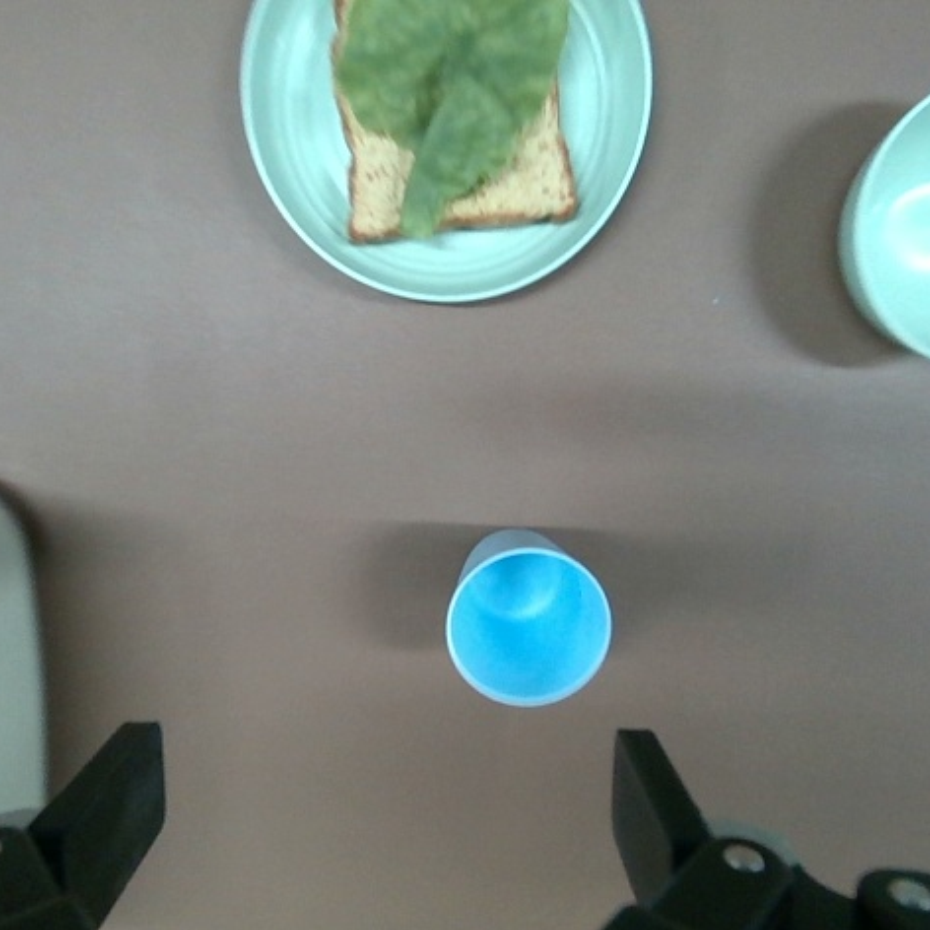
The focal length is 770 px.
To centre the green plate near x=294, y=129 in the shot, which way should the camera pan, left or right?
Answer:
left
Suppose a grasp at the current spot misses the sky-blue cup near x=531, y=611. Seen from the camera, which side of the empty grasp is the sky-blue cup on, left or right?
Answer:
right
